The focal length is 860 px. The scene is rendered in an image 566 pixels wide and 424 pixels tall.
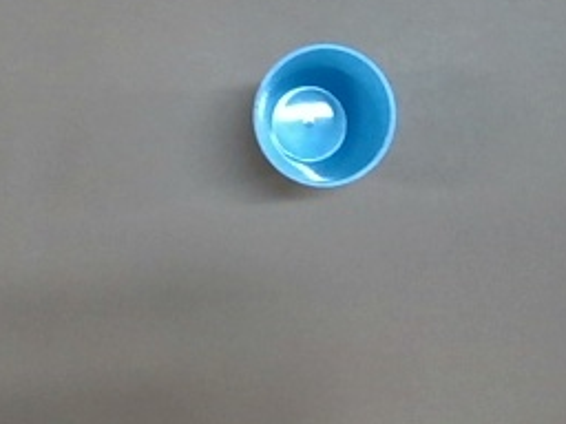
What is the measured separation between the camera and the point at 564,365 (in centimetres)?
63.6

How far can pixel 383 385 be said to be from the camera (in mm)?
629

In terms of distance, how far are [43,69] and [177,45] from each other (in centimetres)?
9.7

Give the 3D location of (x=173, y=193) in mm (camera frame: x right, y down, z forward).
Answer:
(-79, -13, 612)

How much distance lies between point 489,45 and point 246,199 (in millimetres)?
204

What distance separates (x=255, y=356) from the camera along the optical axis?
0.62 m

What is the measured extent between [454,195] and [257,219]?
14.2 centimetres

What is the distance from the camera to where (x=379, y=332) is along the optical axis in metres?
0.63

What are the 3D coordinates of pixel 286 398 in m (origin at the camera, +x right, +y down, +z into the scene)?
(0.002, 0.138, 0.625)

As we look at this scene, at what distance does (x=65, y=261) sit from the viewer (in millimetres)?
609

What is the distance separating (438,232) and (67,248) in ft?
0.88

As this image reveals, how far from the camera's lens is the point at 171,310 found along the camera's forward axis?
0.62 m

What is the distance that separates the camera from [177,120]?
0.61 meters

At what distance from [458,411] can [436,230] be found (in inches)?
5.33

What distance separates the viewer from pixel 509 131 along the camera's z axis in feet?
2.05

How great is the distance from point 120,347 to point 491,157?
30.1 cm

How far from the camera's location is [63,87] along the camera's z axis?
60.3cm

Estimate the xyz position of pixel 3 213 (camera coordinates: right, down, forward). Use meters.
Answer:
(-0.201, 0.001, 0.605)
